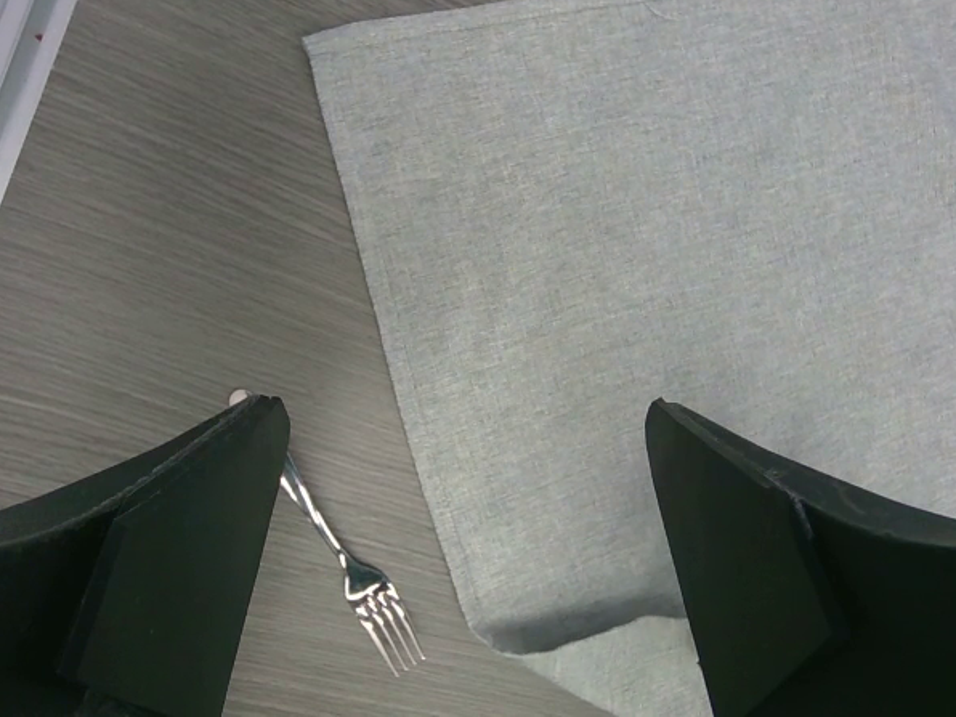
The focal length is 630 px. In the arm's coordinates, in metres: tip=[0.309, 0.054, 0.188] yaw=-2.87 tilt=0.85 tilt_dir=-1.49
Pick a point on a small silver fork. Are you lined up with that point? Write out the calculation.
Small silver fork: at (352, 581)
Where the gripper would land, going straight down: (395, 354)
Gap right in the picture: about -0.024 m
Gap up in the picture: about -0.118 m
Picture right, in the arm's axes = (cos(yaw), sin(yaw)) = (cos(-2.87), sin(-2.87)) = (-0.963, -0.268)
Picture up, in the arm's axes = (-sin(yaw), cos(yaw)) = (0.268, -0.963)
Move = gap right * picture right + gap up * picture up = -0.024 * (-0.963, -0.268) + (-0.118) * (0.268, -0.963) = (-0.009, 0.120) m
Target = tip + move = (0.309, 0.054) + (-0.009, 0.120) = (0.300, 0.174) m
Length of the move = sqrt((-0.009)^2 + 0.120^2) = 0.120 m
Lined up (within 0.02 m)? 0.120 >= 0.02, so no
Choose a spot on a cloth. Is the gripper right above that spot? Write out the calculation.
Cloth: at (671, 671)
Where the gripper would land, going straight down: (395, 354)
Gap right in the picture: about 0.163 m
Gap up in the picture: about -0.194 m
Picture right, in the arm's axes = (cos(yaw), sin(yaw)) = (cos(-2.87), sin(-2.87)) = (-0.963, -0.268)
Picture up, in the arm's axes = (-sin(yaw), cos(yaw)) = (0.268, -0.963)
Move = gap right * picture right + gap up * picture up = 0.163 * (-0.963, -0.268) + (-0.194) * (0.268, -0.963) = (-0.209, 0.143) m
Target = tip + move = (0.309, 0.054) + (-0.209, 0.143) = (0.100, 0.197) m
Length of the move = sqrt((-0.209)^2 + 0.143^2) = 0.253 m
Lined up (within 0.02 m)? 0.253 >= 0.02, so no
